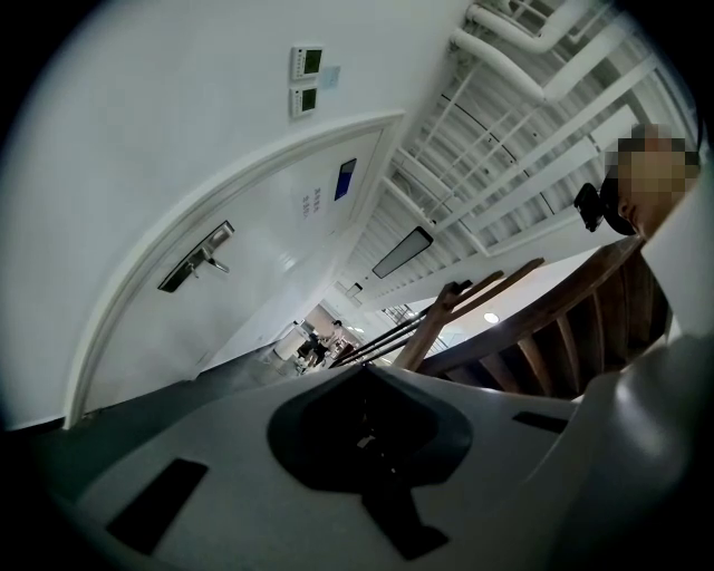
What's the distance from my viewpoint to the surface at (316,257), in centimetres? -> The surface at (316,257) is at a depth of 163 centimeters.
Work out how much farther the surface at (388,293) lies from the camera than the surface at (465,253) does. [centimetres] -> The depth gap between the surface at (465,253) and the farther surface at (388,293) is 189 centimeters.
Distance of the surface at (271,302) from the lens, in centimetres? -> The surface at (271,302) sits 152 centimeters from the camera.
